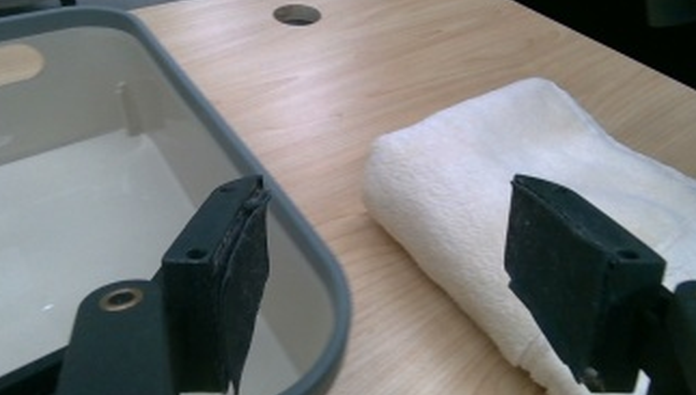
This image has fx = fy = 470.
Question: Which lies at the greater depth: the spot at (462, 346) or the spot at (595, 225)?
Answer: The spot at (462, 346)

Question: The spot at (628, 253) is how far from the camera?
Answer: 0.07 m

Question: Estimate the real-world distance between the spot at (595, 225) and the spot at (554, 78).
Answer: 0.39 m

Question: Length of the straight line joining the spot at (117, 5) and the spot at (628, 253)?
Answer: 1.92 m

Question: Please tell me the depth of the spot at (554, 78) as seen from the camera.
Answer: 0.43 m

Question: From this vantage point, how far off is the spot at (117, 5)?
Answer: 1.63 m

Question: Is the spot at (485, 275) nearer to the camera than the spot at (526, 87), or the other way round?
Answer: The spot at (485, 275)

